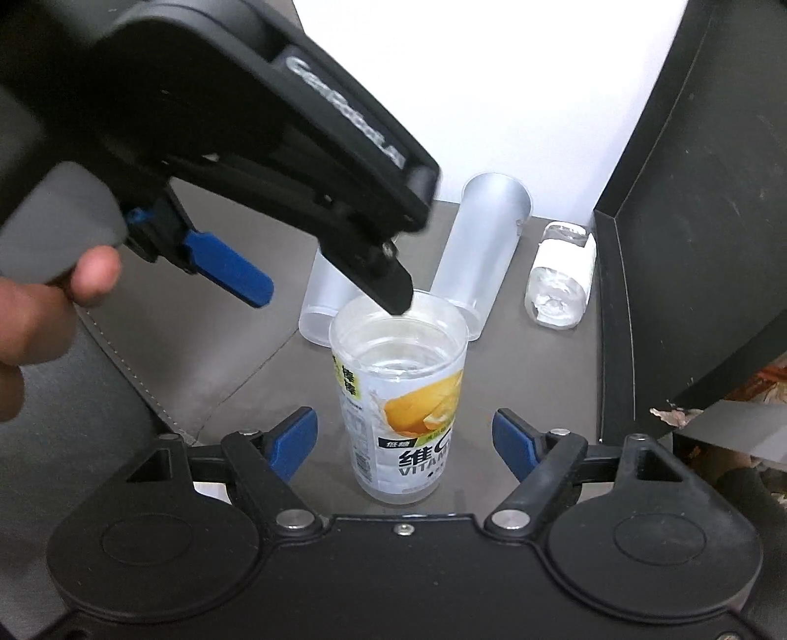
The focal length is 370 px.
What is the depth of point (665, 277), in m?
0.293
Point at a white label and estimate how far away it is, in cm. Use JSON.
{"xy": [400, 423], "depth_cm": 16.0}
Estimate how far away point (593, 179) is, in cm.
42.7
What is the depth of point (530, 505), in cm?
6.2
